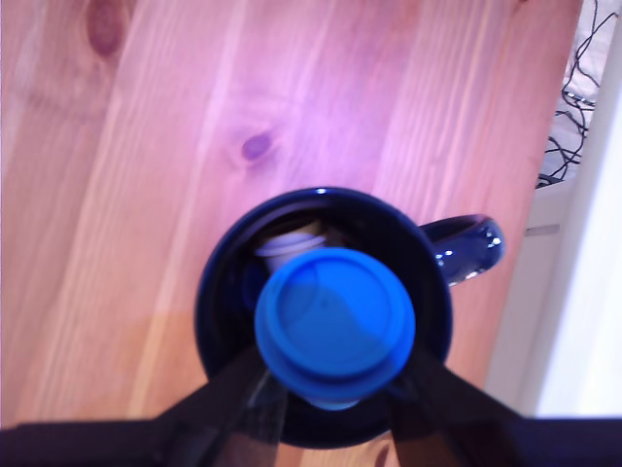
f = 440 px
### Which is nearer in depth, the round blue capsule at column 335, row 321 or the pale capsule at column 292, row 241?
the round blue capsule

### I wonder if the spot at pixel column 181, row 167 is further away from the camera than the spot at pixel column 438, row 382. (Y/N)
Y

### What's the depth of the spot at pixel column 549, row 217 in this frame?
25.1cm

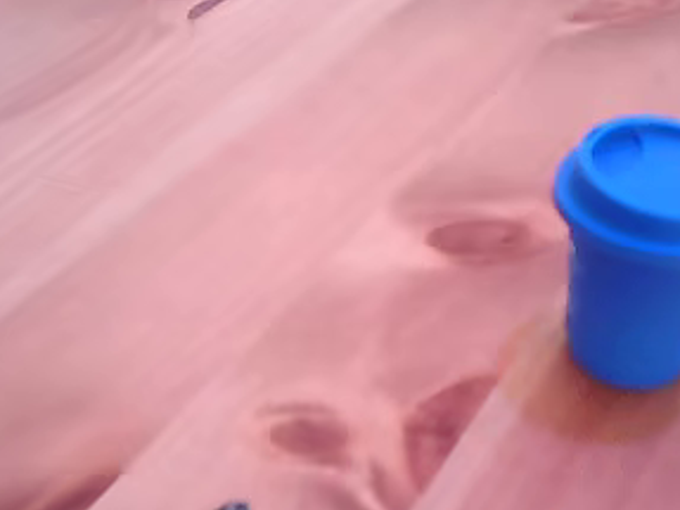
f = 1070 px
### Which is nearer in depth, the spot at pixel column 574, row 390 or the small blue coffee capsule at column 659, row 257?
the small blue coffee capsule at column 659, row 257

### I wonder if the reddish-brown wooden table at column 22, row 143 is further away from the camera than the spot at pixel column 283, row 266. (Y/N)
Y

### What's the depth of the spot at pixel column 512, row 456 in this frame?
18.4cm

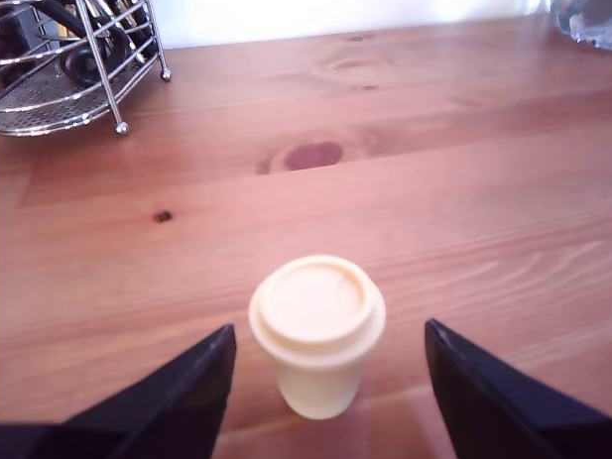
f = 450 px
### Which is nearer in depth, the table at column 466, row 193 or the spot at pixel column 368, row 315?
the spot at pixel column 368, row 315

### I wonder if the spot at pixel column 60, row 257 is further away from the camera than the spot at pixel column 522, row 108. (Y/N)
N

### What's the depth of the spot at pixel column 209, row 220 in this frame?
21.4cm

